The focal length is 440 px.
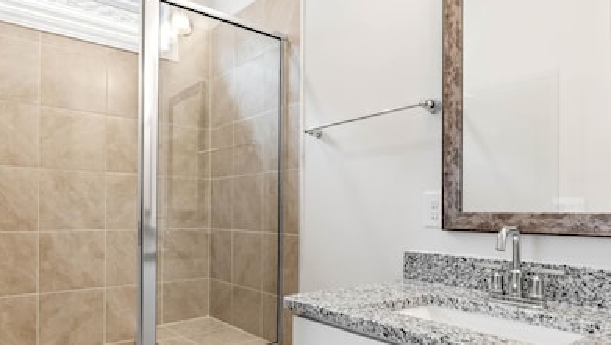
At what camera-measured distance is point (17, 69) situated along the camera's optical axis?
81.2 inches

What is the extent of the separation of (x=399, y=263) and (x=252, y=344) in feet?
2.66

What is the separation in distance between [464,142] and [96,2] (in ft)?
6.36

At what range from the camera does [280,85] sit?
2.12 m

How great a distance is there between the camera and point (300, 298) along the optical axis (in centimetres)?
114

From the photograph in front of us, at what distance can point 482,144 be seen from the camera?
52.1 inches

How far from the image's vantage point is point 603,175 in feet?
3.48

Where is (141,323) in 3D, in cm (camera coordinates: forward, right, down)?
(161, -62, 57)

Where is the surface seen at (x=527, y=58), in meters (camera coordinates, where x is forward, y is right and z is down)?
(1.25, 0.61, -0.31)

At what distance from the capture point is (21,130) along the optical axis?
2048mm

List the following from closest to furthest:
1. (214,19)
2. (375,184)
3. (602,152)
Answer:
1. (602,152)
2. (375,184)
3. (214,19)

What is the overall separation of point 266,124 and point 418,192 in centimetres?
86

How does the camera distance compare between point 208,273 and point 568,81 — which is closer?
point 568,81

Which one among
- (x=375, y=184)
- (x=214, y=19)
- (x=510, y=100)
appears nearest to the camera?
(x=510, y=100)

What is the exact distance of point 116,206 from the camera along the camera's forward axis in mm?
2255

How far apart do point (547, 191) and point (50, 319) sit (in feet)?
7.08

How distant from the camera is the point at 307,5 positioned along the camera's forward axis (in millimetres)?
2035

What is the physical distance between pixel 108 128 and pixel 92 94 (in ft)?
0.59

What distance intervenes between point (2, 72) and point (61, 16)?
0.39 m

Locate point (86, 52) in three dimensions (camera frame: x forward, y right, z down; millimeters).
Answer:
(2252, -1085, -588)

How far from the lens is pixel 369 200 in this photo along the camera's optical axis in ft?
5.41

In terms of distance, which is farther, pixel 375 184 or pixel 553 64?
pixel 375 184

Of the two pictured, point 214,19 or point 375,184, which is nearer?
point 375,184
